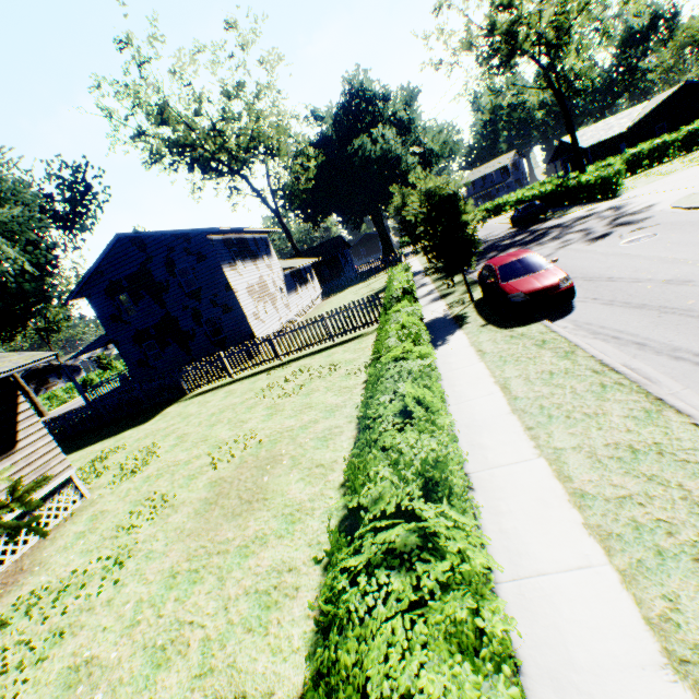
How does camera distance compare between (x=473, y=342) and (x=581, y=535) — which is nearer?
(x=581, y=535)

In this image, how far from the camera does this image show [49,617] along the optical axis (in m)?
6.33

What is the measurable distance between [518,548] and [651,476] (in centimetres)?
185

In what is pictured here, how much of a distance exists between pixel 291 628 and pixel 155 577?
3.40 metres

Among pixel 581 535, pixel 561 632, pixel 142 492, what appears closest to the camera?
pixel 561 632

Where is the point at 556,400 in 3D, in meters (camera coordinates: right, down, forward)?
(3.70, 0.91, 6.24)

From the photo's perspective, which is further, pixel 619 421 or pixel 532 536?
pixel 619 421

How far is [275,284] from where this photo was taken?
29.0 meters

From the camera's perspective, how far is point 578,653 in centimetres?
295

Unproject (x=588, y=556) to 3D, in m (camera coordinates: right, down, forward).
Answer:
(2.48, 2.15, 3.63)

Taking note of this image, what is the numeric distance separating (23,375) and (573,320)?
7060cm

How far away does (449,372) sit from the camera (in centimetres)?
905

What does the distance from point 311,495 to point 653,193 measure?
27522 millimetres

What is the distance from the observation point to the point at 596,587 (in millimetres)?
3350

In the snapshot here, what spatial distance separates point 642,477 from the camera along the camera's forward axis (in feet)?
13.8

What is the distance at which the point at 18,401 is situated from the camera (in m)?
10.2

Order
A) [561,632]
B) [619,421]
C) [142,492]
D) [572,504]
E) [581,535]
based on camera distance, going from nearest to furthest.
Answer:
[561,632]
[581,535]
[572,504]
[619,421]
[142,492]

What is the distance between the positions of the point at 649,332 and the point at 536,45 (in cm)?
3351

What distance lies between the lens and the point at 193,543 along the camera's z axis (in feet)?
22.0

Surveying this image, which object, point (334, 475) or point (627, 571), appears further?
point (334, 475)

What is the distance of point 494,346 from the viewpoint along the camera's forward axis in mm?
9453

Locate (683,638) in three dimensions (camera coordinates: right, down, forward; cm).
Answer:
(266, 230, 279)

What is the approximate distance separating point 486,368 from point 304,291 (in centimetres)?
2900
